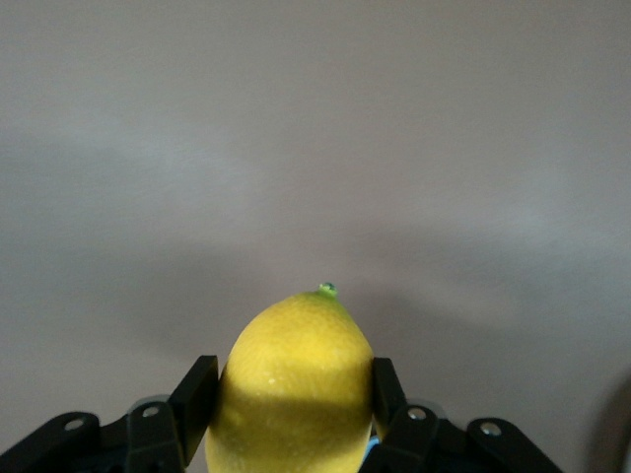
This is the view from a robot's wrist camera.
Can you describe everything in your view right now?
A yellow lemon with a green tip sits upright between my two black gripper fingers. Behind it is a plain grey surface with soft shadows, and a small bit of blue shows beside the lemon near the bottom. A dark, blurry shape is partly visible at the lower right edge.
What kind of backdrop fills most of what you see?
It is a plain, smooth grey surface with faint patches of light and shadow.
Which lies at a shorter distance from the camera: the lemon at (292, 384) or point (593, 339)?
lemon at (292, 384)
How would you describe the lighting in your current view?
Dim and soft, with shadows
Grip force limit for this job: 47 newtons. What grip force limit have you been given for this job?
47 newtons
